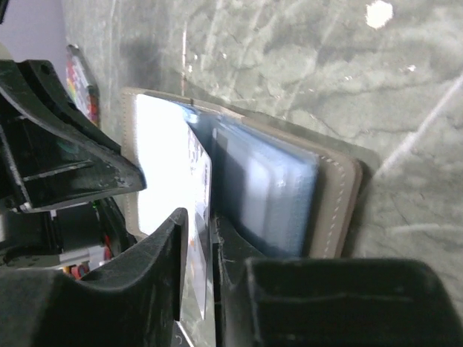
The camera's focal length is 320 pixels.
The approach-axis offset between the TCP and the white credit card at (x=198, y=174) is 1.2 cm.
